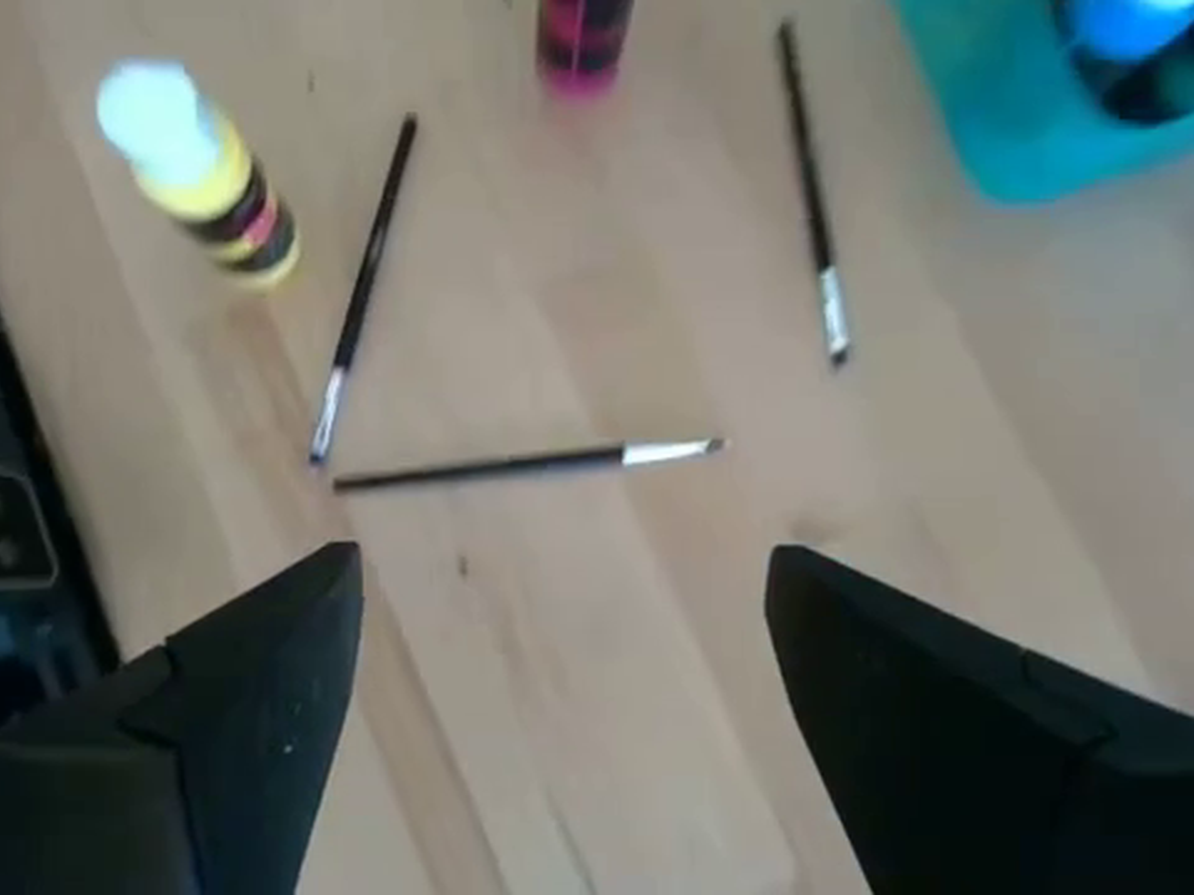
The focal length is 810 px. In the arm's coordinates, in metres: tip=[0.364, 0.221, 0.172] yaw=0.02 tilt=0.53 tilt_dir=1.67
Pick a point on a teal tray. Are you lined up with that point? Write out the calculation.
Teal tray: pixel (1041, 145)
Where the gripper would land: (552, 577)
Error right in the picture ≈ 0.163 m
Error up in the picture ≈ 0.143 m
Picture right, in the arm's axes = (cos(yaw), sin(yaw)) = (cos(0.02), sin(0.02)) = (1.000, 0.020)
Picture up, in the arm's axes = (-sin(yaw), cos(yaw)) = (-0.020, 1.000)
Move = error right * picture right + error up * picture up = 0.163 * (1.000, 0.020) + 0.143 * (-0.020, 1.000) = (0.160, 0.146) m
Goal = tip + move = (0.364, 0.221) + (0.160, 0.146) = (0.524, 0.367) m
Length of the move = sqrt(0.160^2 + 0.146^2) = 0.217 m
Lined up (within 0.02 m)? 0.217 >= 0.02, so no
